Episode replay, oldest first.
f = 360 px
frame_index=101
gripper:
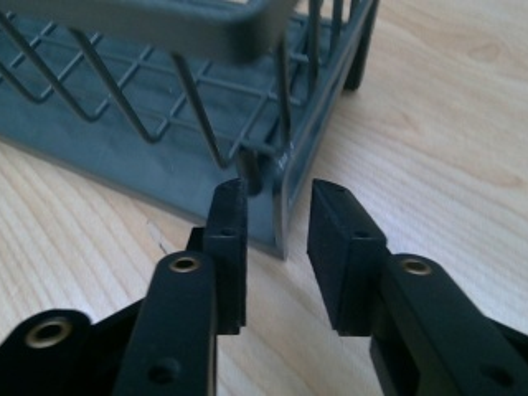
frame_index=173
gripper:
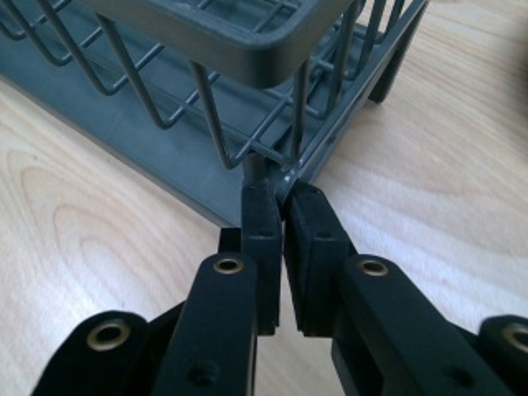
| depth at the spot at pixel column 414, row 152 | 6.3 inches |
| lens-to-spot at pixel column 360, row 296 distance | 2.5 inches |
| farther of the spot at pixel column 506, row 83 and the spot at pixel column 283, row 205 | the spot at pixel column 506, row 83 |
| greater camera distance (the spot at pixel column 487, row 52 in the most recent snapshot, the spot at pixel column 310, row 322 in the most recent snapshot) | the spot at pixel column 487, row 52 in the most recent snapshot |
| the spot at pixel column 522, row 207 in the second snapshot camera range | 5.8 inches |
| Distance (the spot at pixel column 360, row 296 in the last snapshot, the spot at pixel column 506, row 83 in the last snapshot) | 6.4 inches |
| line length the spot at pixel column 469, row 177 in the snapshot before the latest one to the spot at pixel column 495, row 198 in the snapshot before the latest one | 0.5 inches |
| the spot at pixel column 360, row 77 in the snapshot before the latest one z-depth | 6.6 inches |
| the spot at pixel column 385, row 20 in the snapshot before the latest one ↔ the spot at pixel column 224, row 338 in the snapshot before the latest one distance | 7.1 inches |
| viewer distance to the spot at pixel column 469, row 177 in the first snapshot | 5.9 inches |
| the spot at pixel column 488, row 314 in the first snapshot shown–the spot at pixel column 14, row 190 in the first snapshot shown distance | 8.2 inches |
